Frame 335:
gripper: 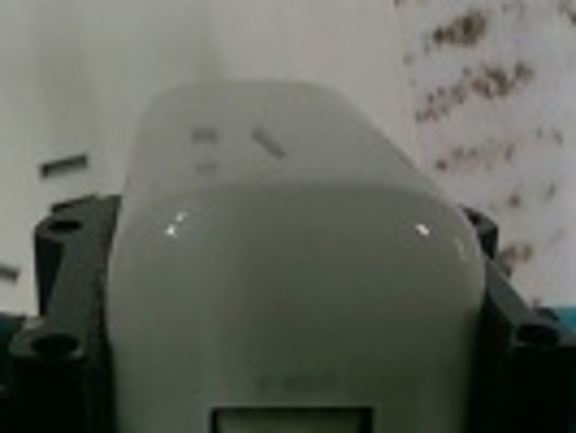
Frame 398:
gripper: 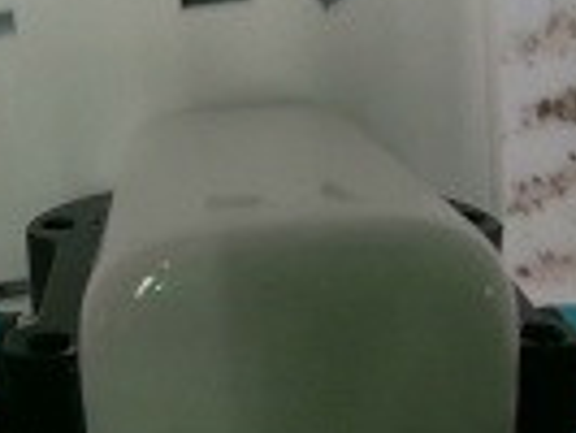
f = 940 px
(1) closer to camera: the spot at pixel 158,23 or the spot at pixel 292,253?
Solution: The spot at pixel 292,253.
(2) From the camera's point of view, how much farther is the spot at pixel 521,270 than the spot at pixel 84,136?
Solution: 43 mm.
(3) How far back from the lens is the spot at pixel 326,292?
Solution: 64 mm.
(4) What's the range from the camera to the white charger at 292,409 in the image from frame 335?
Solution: 84 mm.
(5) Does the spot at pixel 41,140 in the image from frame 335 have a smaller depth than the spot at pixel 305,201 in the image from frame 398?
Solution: No.
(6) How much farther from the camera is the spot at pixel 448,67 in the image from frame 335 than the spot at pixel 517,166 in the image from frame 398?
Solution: 42 mm.
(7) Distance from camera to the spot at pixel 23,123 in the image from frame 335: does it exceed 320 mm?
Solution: No.
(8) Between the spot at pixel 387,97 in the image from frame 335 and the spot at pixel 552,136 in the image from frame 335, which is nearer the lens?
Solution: The spot at pixel 387,97 in the image from frame 335.
